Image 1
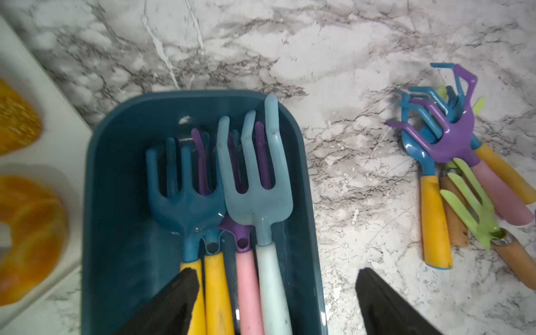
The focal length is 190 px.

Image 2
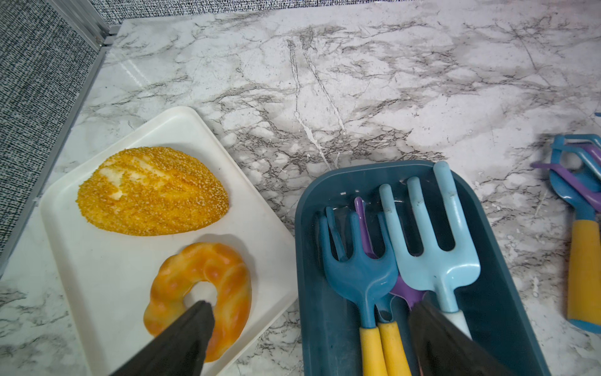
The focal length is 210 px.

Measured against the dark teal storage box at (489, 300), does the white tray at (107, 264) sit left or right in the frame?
Left
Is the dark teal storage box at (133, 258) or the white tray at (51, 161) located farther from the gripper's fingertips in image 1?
The white tray
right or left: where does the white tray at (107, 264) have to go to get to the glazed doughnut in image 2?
Right
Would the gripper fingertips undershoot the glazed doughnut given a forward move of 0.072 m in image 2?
Yes
